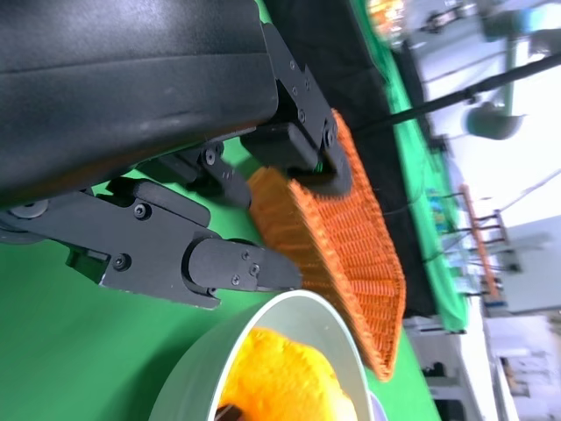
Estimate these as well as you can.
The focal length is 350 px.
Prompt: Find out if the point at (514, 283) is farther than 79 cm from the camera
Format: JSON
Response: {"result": true}

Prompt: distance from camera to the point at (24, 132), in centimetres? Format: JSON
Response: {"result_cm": 4.7}

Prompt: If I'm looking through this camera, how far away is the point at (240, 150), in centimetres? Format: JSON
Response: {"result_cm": 38.9}

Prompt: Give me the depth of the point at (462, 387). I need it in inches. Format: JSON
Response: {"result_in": 48.0}

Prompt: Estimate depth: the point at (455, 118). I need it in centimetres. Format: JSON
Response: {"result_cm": 178.2}

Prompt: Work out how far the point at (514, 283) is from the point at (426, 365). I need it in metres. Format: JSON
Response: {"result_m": 0.993}

